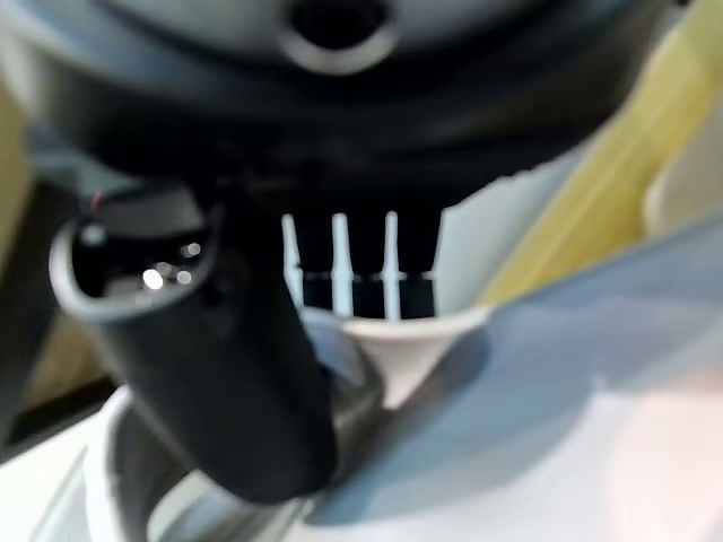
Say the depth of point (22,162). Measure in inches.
Roughly 6 in from the viewpoint.

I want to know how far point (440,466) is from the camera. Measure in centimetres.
9 cm from the camera.

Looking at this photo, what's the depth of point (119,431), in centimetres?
I'd estimate 9 cm.

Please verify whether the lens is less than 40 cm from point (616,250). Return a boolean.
True

